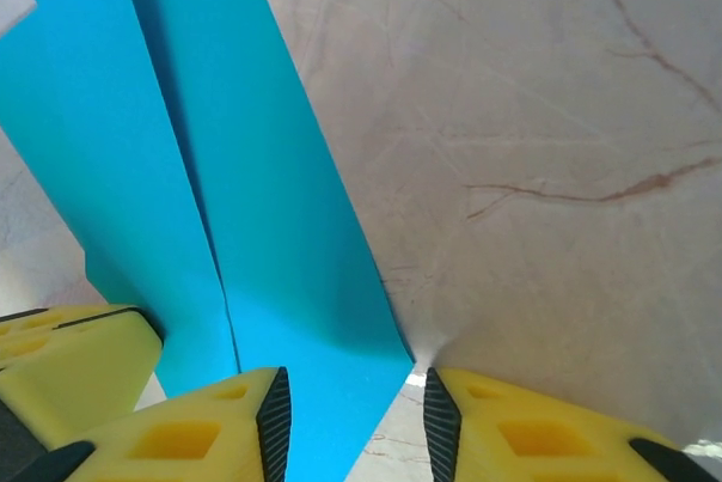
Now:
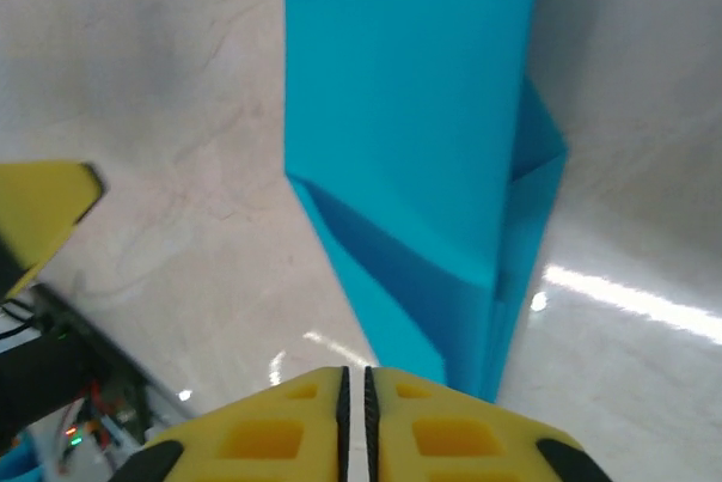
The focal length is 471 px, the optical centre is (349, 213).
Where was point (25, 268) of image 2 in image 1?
moved
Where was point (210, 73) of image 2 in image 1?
[13, 247]
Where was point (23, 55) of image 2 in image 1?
out of view
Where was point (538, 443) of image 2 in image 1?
on the gripper
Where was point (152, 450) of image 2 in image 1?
on the gripper
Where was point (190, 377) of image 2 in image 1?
out of view
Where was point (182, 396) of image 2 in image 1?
out of view
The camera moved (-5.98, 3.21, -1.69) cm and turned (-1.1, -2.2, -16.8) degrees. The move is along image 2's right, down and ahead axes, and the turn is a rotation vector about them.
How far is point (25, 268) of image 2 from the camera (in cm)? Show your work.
Same point in image 1: it moved, so can't triangulate
Depth ≈ 14.1 cm
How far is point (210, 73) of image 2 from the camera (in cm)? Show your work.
Same point in image 1: (13, 247)
Lens distortion: small
With the camera's turn undone = (13, 247) rotated by (1.1, 2.2, 16.8) degrees = (45, 144)
Shift in x = 45 - 210 = -165 px
Pixels from centre = 45 - 349 = -304 px
Depth = (focal length × move right - pixels from centre × move ahead) / shift = (471 × (-5.98) - (-304) × (-1.69)) / (-165) = (-2816.58 - 513.76) / (-165) = -3330.34 / (-165) = 20.2 cm
